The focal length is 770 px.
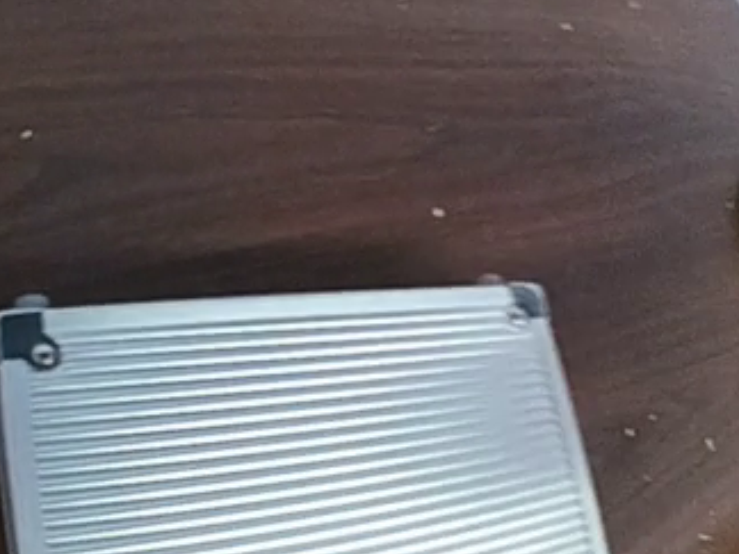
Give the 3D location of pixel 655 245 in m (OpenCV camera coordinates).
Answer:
(0.178, -0.022, 0.457)

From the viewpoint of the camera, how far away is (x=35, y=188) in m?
0.297

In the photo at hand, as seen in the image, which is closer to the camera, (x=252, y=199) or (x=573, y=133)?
(x=252, y=199)

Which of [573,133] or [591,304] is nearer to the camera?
[591,304]

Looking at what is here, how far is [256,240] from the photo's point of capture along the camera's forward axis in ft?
1.091

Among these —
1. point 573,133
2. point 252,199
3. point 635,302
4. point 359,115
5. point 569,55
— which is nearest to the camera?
point 252,199

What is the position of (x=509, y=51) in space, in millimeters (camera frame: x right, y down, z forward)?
(91, -145, 476)

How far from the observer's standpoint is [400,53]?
0.428 m

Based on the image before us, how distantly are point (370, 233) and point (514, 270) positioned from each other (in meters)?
0.082

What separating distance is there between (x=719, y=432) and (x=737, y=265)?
0.134 meters

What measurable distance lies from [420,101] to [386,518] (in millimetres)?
252

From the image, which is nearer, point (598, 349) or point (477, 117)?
point (598, 349)

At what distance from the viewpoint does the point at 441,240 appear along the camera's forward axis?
379 millimetres

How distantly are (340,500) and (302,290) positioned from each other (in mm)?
121

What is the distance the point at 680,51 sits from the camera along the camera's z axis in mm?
590

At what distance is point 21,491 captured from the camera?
190 millimetres

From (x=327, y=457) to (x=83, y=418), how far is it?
0.076m

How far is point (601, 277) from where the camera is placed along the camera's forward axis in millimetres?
421

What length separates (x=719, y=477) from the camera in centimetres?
40.1

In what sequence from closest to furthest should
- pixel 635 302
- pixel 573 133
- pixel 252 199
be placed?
pixel 252 199 < pixel 635 302 < pixel 573 133

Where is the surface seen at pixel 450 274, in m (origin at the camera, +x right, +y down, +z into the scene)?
(0.039, -0.001, 0.372)

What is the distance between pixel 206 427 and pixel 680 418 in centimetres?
29.3

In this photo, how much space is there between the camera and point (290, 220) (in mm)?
345
